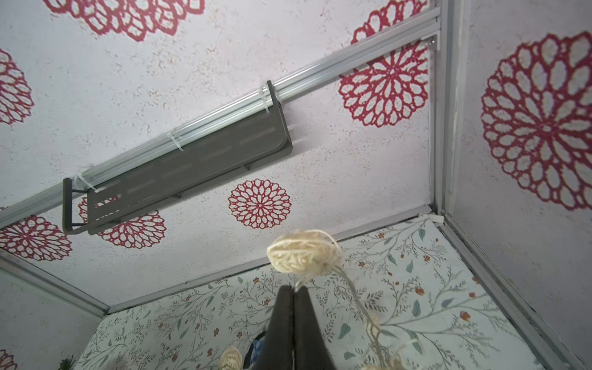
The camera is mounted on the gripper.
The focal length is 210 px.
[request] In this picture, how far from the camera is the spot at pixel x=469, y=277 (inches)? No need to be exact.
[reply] roughly 16 inches
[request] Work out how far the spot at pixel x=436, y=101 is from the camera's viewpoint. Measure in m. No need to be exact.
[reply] roughly 0.41 metres
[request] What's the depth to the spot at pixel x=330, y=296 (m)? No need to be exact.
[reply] roughly 0.49 metres
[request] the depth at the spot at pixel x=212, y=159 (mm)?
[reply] roughly 404 millimetres
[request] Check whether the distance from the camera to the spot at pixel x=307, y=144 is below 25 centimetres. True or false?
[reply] false
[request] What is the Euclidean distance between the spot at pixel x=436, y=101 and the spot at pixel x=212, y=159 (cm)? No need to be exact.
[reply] roughly 46 centimetres
